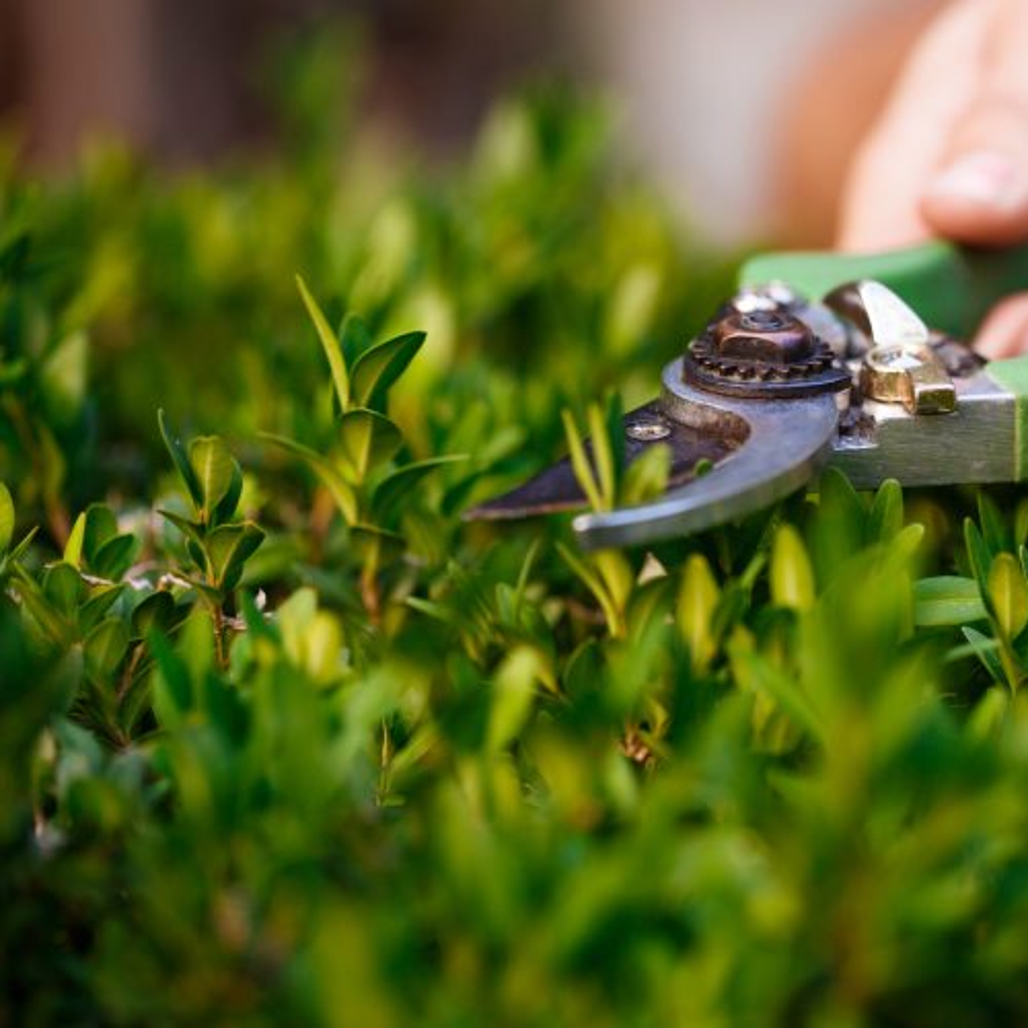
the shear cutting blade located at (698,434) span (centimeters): 6
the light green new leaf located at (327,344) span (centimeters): 2
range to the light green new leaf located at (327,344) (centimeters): 36
